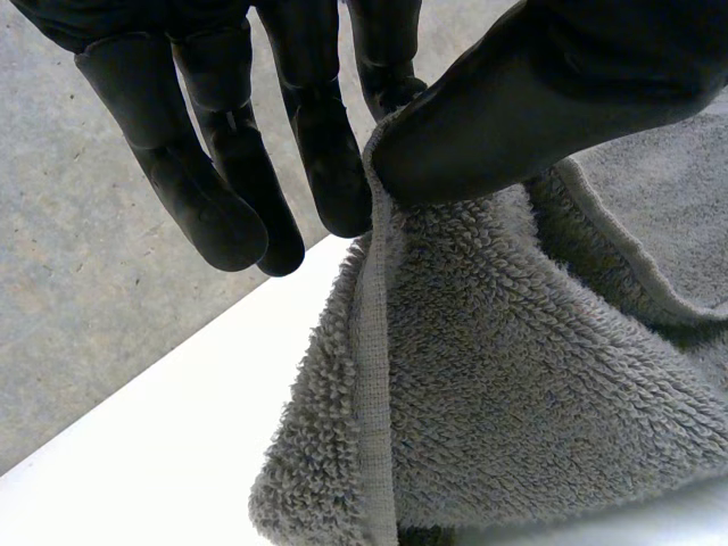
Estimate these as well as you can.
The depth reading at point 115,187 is 55 centimetres.
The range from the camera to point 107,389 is 57 centimetres.
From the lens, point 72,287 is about 54 centimetres away.
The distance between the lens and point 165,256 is 59 centimetres.
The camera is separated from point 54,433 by 54 centimetres.
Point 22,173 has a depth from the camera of 51 centimetres.
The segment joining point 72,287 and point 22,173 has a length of 14 centimetres.
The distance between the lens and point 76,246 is 54 centimetres.
